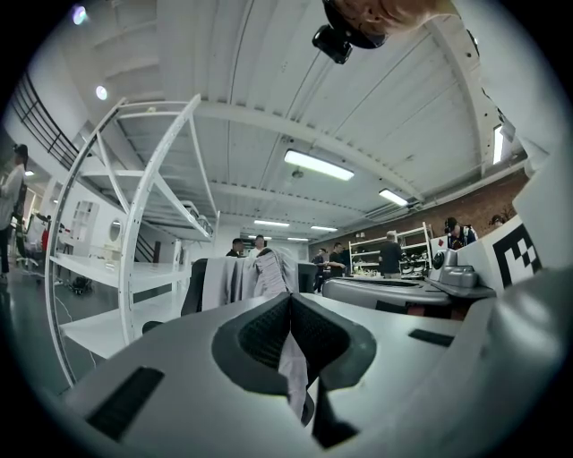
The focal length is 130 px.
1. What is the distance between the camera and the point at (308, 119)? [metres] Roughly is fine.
1.48
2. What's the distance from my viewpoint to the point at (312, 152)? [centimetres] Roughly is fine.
207
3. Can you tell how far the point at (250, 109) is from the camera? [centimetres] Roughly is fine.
131
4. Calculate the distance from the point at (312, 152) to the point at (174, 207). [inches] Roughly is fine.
83
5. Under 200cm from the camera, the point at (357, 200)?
No
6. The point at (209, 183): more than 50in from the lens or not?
Yes
